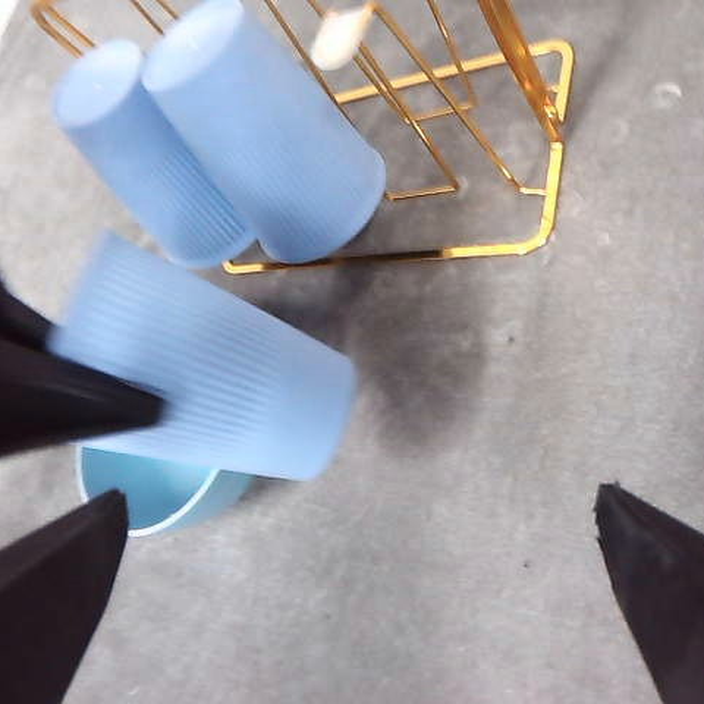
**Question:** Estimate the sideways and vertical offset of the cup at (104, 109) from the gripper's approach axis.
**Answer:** left 12.3 cm; up 6.5 cm

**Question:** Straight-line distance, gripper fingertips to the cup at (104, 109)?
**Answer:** approx. 27.0 cm

